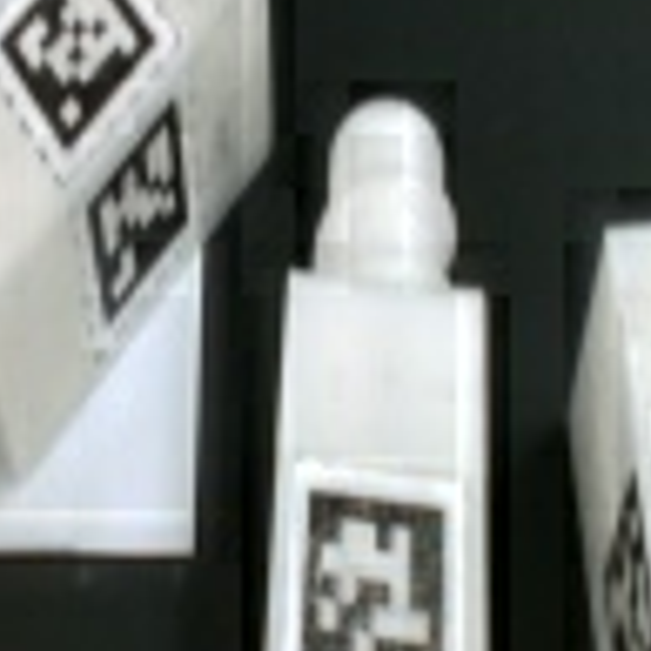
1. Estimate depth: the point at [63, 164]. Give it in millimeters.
175 mm.
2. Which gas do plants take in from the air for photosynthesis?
Plants take in carbon dioxide for photosynthesis.
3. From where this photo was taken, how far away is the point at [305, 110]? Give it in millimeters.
219 mm.
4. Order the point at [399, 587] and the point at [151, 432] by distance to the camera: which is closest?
The point at [399, 587].
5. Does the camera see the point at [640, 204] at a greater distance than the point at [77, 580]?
Yep.
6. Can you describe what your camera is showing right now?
I see several pale, blocky parts with black-and-white square markers on them, set against a very dark background. The middle one has a rounded white knob at its top, the one at the upper left is tilted with a plain white piece below it, and another is partly cut off at the right edge.
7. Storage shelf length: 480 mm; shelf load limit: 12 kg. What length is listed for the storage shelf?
The storage shelf is listed as 480 mm long.
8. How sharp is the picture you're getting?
Quite blurry and low-resolution.
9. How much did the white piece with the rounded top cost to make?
I can't tell what it cost to make just from looking at it.
